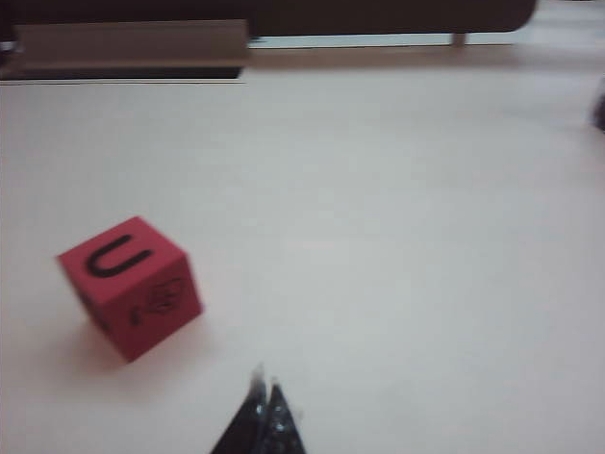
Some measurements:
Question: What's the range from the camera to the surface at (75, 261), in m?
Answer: 0.238 meters.

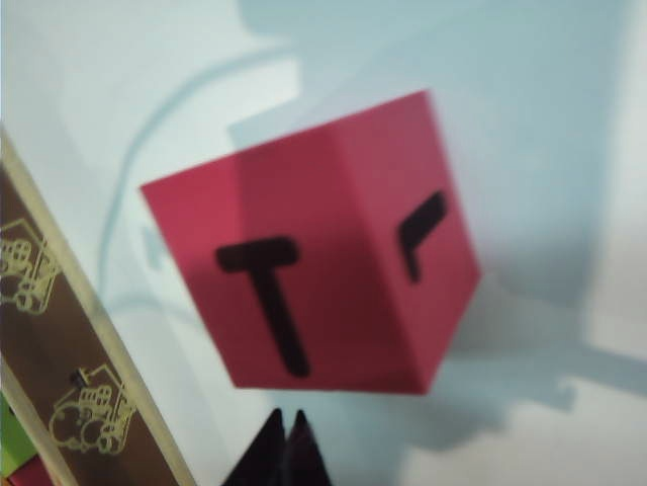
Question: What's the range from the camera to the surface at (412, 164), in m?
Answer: 0.095 meters.

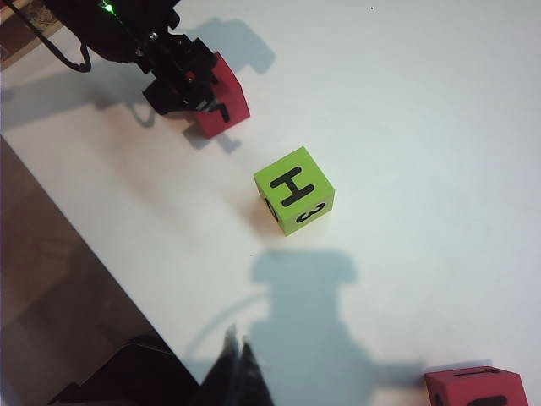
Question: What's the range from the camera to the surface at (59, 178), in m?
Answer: 0.402 meters.

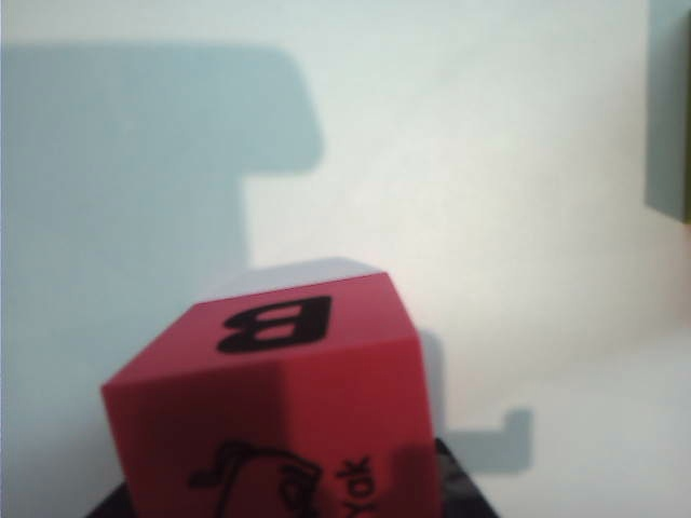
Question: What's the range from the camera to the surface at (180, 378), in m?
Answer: 0.074 meters.

